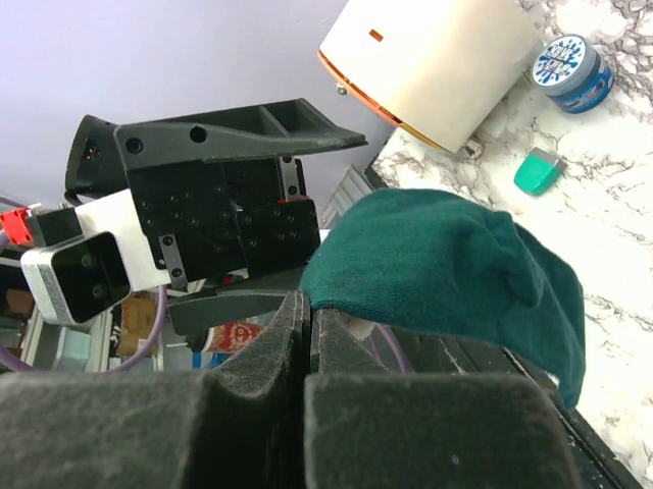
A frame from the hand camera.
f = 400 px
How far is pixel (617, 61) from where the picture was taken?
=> 0.468 metres.
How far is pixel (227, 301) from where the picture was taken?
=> 0.217 metres.
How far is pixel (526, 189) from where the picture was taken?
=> 0.501 metres.
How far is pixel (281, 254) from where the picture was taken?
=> 0.244 metres.
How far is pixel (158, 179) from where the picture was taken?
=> 0.210 metres.
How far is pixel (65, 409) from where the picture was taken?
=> 0.031 metres.
